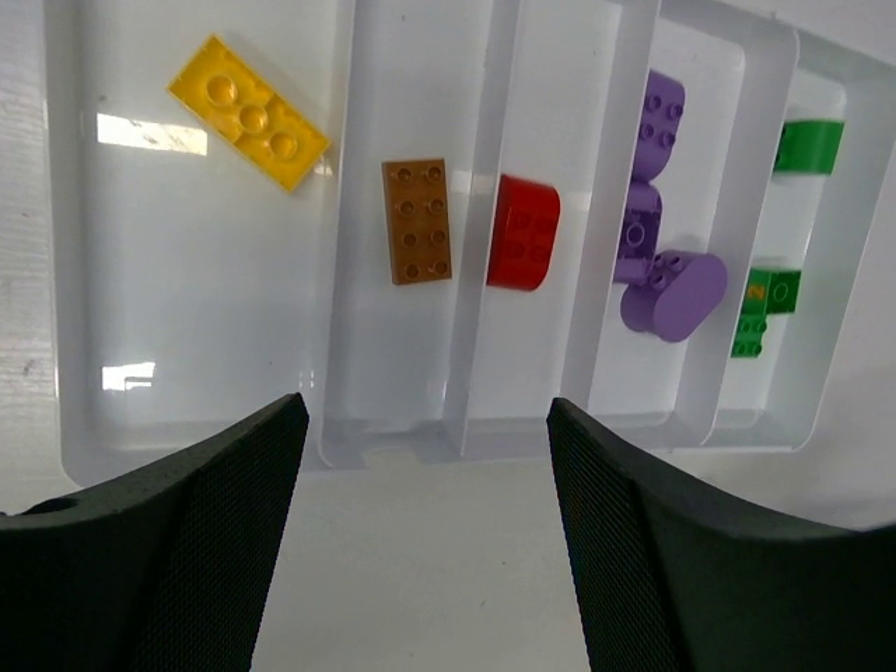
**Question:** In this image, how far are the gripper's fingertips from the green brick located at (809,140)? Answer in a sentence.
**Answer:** Distance from the claw tips to the green brick located at (809,140) is estimated at 327 millimeters.

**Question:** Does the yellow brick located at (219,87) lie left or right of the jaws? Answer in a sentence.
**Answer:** The yellow brick located at (219,87) is positioned to the gripper's left.

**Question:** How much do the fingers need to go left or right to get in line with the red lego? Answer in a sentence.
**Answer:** The side offset from the fingertips to the red lego works out to 47 millimeters to the right.

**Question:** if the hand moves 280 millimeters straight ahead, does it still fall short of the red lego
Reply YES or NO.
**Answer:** NO

